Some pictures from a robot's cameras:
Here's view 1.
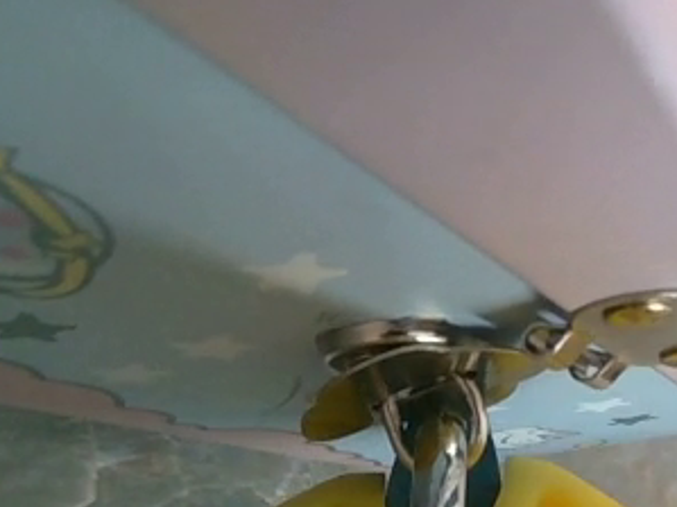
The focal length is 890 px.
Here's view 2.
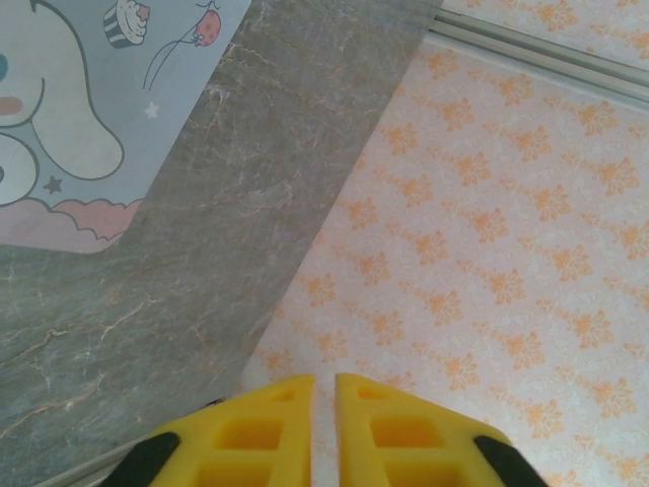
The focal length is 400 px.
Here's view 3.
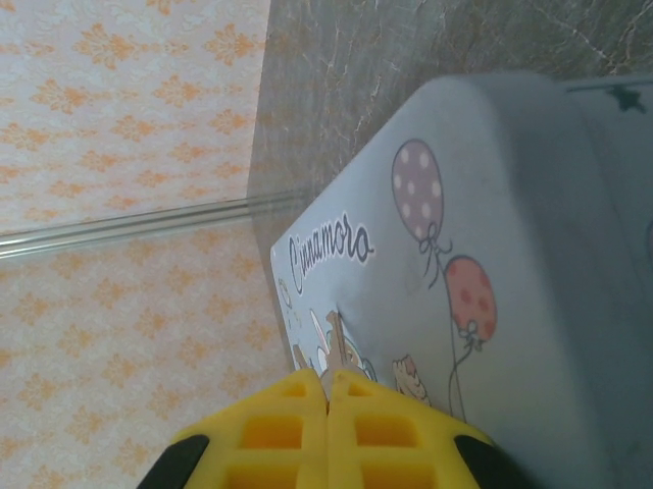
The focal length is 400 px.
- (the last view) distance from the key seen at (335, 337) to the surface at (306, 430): 6.3 centimetres
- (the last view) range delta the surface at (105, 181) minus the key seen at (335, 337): 49.7 centimetres
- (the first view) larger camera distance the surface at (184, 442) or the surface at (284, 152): The surface at (184, 442)
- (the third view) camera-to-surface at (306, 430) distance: 6.6 centimetres
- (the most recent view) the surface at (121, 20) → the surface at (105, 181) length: 32.0 centimetres
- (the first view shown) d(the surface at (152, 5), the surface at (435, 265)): 3.7 centimetres
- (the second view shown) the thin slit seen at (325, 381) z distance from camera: 63.7 centimetres
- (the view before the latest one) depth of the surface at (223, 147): 31.3 centimetres
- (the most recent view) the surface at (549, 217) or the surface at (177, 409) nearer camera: The surface at (549, 217)
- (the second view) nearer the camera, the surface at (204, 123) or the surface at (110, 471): The surface at (204, 123)
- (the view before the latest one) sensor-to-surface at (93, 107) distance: 12.3 centimetres
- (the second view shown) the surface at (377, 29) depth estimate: 45.5 centimetres
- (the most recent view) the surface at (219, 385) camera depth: 72.8 centimetres
